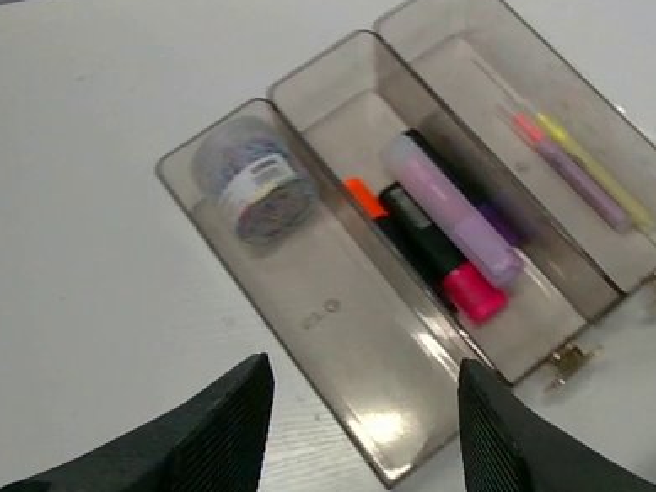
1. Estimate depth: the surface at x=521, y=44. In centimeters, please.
42.8 cm
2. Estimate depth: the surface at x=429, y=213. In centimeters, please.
40.6 cm
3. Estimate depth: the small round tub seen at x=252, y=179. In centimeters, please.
38.1 cm
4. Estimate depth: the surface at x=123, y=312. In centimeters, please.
42.4 cm
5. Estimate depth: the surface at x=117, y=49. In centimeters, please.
50.1 cm
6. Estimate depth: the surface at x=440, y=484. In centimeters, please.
36.5 cm
